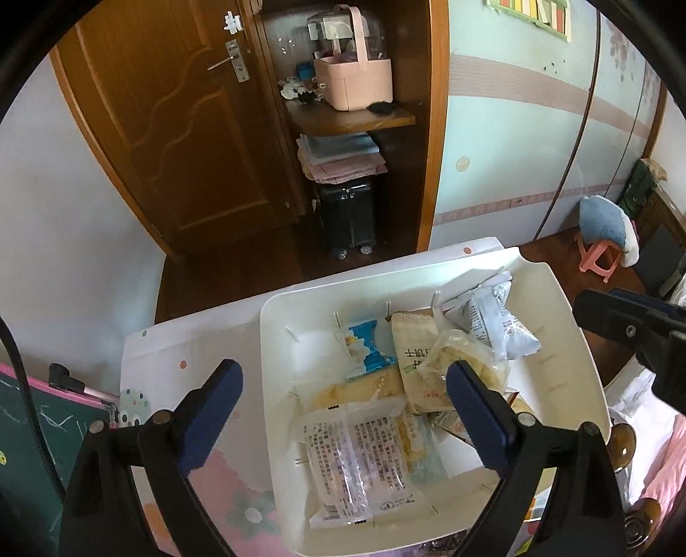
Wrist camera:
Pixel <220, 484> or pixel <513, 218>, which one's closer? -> Comparing pixel <513, 218> with pixel <220, 484>, the nearer to the camera is pixel <220, 484>.
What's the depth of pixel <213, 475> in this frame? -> The distance from the camera to pixel <213, 475> is 230mm.
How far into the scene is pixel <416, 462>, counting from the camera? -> Pixel <416, 462> appears at a camera distance of 205mm.
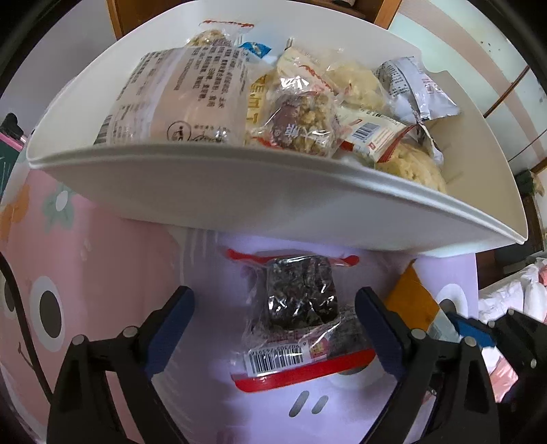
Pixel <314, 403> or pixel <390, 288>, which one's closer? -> Comparing pixel <390, 288> with pixel <314, 403>, the nearer to the camera is pixel <314, 403>.
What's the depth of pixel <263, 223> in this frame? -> The distance from the camera to pixel <263, 223> is 90mm.
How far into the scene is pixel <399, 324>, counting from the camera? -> Pixel <399, 324> appears at a camera distance of 69mm.
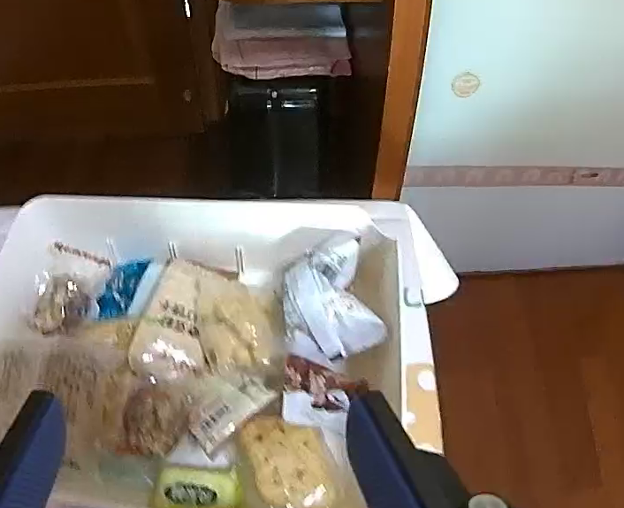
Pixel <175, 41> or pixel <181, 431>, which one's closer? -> Comparing pixel <181, 431> with pixel <175, 41>, the nearer to the camera is pixel <181, 431>.
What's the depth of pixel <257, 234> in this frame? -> The distance from the camera to pixel <257, 234> is 439mm.
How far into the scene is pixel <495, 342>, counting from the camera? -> Pixel <495, 342> appears at a camera distance of 1201mm.
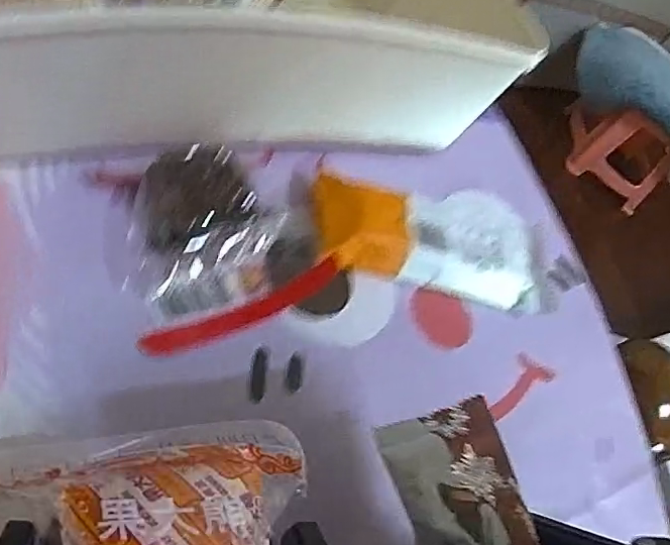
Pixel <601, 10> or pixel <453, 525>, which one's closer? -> Comparing pixel <453, 525> with pixel <601, 10>, the nearer to the camera is pixel <453, 525>.
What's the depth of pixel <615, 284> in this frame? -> The distance from the camera to pixel <615, 284> is 1439mm.
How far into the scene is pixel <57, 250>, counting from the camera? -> Pixel <57, 250> appears at a camera distance of 225mm.
